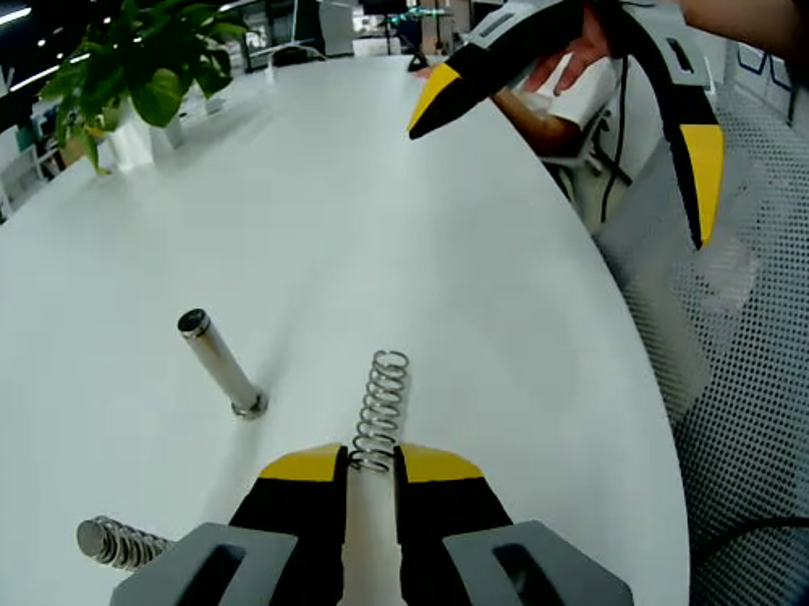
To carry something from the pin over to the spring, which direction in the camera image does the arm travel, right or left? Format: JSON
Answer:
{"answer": "right"}
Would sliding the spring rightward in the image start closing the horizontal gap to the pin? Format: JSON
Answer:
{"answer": "no"}
